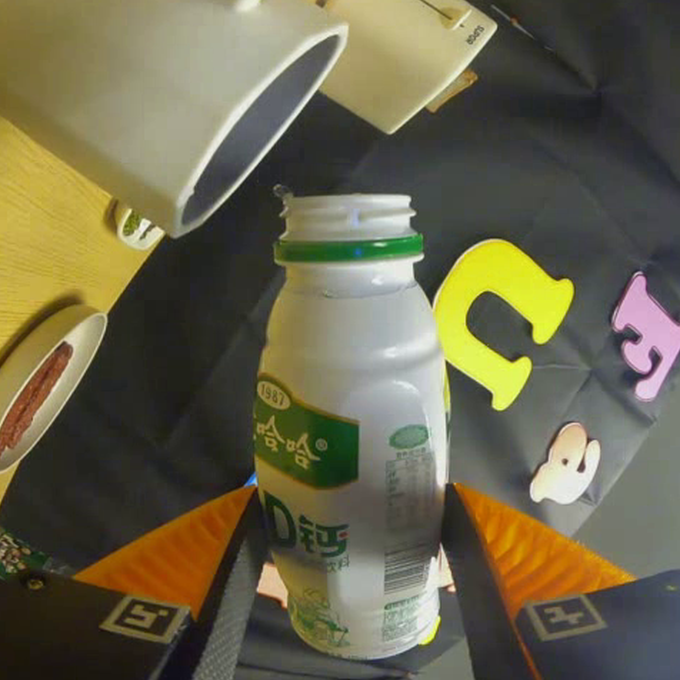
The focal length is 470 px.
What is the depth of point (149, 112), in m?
0.08
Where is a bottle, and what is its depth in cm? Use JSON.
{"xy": [350, 417], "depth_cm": 10.2}
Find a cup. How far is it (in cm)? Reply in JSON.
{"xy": [136, 67], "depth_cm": 7.9}
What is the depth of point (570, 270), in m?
1.04
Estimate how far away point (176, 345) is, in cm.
75.9
